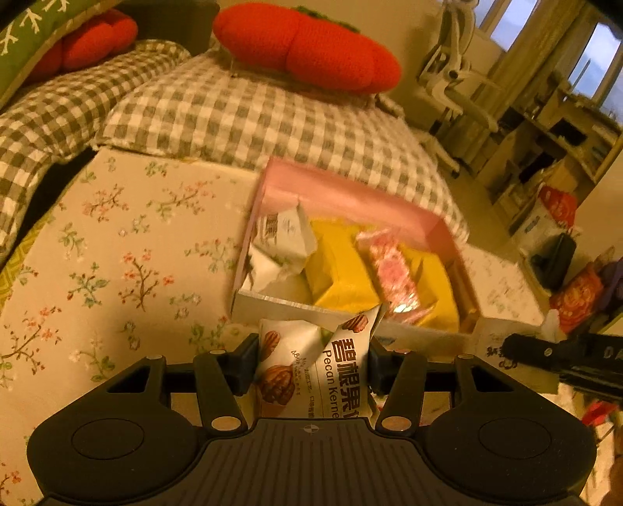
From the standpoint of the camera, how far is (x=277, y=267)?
0.24 meters

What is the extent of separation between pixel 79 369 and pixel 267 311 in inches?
5.96

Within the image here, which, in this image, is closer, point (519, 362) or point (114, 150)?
point (519, 362)

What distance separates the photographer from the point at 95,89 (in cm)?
26.6

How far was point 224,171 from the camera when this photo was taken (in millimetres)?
334

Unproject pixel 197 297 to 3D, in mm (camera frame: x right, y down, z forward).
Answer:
(-93, 24, 224)

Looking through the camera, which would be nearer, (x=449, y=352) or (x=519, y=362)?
(x=519, y=362)

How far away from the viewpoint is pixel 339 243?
0.844 ft

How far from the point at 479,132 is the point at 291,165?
2.12 metres

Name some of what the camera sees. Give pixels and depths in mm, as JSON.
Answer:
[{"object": "white pecan kernel packet", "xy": [323, 370], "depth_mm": 111}, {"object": "pink wrapped bar", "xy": [393, 273], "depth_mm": 258}, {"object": "pink box", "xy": [351, 195], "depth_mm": 360}, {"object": "floral-covered worktop", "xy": [117, 253], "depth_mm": 214}]

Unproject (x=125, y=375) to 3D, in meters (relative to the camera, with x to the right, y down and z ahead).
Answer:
(-0.059, 0.034, 0.073)

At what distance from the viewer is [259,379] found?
112 mm

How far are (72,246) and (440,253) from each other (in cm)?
42.0

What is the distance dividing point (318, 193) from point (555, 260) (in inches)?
62.91

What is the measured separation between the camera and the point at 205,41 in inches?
20.08

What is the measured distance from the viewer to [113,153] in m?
0.27

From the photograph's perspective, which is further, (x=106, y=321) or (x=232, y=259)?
(x=232, y=259)

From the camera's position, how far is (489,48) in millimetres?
1405
